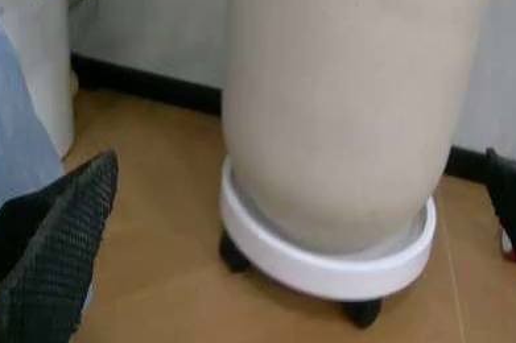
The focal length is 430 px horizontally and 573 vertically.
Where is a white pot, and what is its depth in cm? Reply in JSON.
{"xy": [351, 54], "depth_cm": 51.3}
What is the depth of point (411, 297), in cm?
76.3
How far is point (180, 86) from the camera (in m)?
1.207
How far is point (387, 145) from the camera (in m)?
0.559
